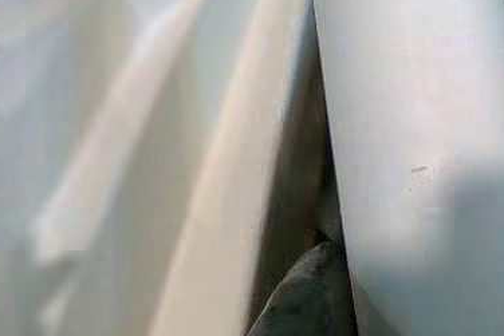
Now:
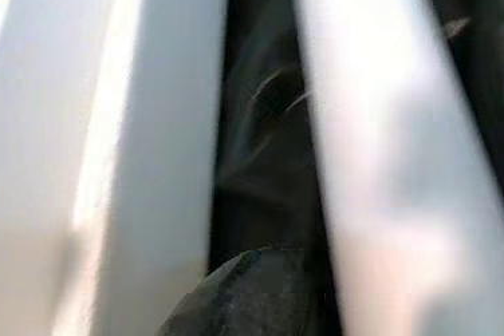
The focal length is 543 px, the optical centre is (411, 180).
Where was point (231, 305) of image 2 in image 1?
on the gripper
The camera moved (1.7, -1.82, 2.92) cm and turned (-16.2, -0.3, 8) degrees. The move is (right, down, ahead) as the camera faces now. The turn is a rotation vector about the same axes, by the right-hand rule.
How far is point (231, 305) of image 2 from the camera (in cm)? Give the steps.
Match in image 1: it moves with the camera, so can't triangulate
Depth ~ 7.7 cm
